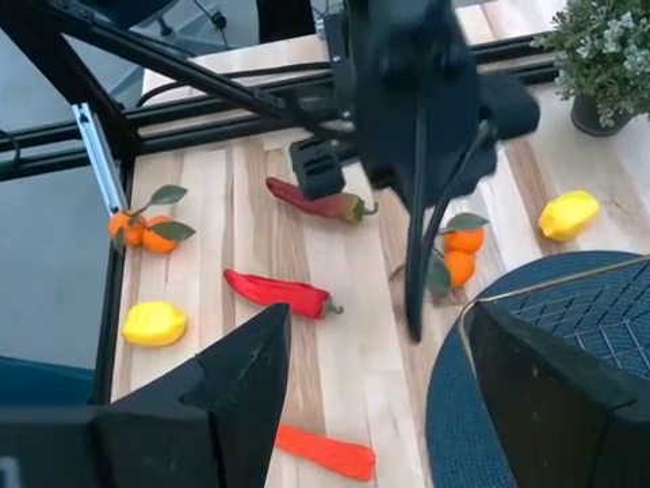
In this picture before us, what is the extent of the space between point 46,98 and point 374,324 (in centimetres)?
224.7

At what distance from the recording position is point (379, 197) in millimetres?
548

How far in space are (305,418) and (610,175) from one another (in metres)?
0.452

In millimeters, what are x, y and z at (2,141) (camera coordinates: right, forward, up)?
(-477, 662, 151)

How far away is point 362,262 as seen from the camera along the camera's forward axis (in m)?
0.514

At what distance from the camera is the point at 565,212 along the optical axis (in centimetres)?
45.6

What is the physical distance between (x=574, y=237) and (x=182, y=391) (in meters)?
0.521

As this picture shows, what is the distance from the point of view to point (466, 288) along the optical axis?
1.575ft

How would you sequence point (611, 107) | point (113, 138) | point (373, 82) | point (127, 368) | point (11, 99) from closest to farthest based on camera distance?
1. point (373, 82)
2. point (611, 107)
3. point (127, 368)
4. point (113, 138)
5. point (11, 99)

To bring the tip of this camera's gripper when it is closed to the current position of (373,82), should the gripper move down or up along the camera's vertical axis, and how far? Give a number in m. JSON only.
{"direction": "up", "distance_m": 0.092}

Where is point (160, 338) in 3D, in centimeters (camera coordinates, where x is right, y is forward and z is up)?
(-17.7, 48.0, -10.2)

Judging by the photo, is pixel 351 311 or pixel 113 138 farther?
pixel 113 138

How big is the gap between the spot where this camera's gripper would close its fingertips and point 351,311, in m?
0.385

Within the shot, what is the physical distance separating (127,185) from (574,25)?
57.7cm

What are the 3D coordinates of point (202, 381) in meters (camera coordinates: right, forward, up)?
(-0.018, 0.066, -0.020)

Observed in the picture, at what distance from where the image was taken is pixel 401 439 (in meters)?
0.423

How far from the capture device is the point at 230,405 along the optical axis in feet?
0.209

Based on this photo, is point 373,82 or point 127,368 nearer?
point 373,82

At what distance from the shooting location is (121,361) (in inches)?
19.86

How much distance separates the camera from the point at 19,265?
1710 millimetres

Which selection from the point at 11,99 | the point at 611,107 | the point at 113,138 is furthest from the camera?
the point at 11,99

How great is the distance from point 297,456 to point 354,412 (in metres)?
0.069

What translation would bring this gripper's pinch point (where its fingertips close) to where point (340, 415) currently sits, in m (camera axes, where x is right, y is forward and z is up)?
(0.001, 0.334, -0.154)

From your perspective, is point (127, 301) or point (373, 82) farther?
point (127, 301)

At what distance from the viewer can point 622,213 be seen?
1.606 ft

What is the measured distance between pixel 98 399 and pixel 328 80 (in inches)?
19.57

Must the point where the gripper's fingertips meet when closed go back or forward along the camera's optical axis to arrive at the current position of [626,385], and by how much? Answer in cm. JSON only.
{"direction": "back", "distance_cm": 4.5}
